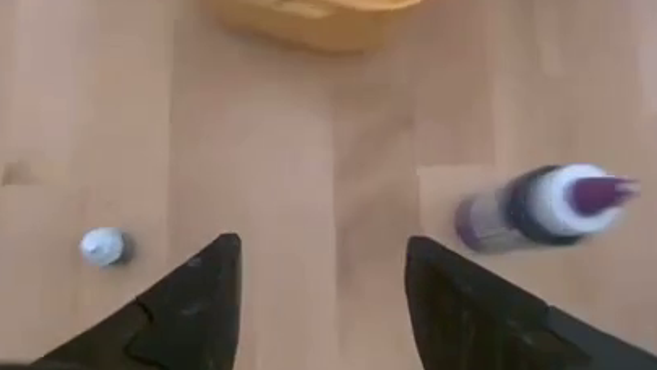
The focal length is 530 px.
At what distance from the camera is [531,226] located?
0.748ft

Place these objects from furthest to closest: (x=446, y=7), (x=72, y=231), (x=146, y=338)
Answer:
(x=446, y=7), (x=72, y=231), (x=146, y=338)

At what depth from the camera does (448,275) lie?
94 mm

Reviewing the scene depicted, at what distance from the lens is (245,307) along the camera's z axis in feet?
0.929

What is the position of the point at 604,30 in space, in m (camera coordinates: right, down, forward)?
(0.168, -0.095, 0.339)

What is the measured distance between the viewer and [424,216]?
0.304m

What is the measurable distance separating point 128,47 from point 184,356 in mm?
274

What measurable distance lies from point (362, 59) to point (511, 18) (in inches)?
3.80

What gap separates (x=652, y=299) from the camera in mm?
313

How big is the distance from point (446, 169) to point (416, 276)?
209mm

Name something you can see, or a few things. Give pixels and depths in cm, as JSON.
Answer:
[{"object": "purple-topped bottle", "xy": [545, 206], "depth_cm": 21.7}]

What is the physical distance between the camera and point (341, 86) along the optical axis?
1.023 ft

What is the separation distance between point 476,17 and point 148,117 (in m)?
0.206

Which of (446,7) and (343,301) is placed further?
(446,7)

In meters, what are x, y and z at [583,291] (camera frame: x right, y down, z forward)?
(0.140, 0.059, 0.309)

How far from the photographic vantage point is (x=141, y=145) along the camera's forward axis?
0.292 metres

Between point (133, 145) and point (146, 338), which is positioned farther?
point (133, 145)

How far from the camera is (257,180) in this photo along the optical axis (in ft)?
0.971
